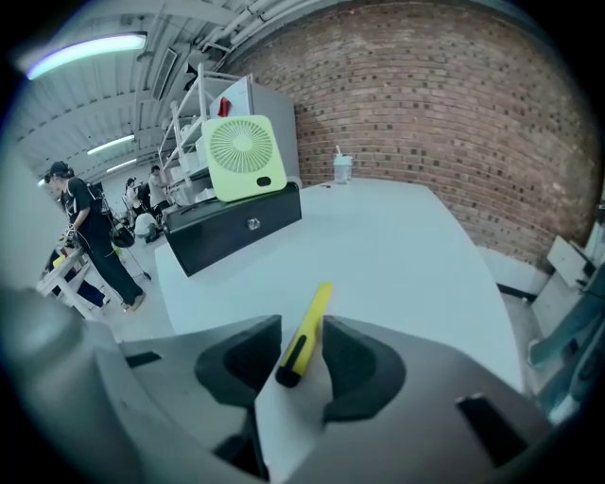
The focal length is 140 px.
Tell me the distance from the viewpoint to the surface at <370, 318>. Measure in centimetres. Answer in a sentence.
The surface at <370, 318> sits 11.4 centimetres from the camera.
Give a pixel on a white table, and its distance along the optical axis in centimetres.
<406, 246>, 20.2 centimetres
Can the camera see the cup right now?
Yes
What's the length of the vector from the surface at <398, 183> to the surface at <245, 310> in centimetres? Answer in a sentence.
Measured in 3D, the distance from the surface at <398, 183> to the surface at <245, 310> is 103.1 centimetres.
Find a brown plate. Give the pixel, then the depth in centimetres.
I can't see the brown plate here.
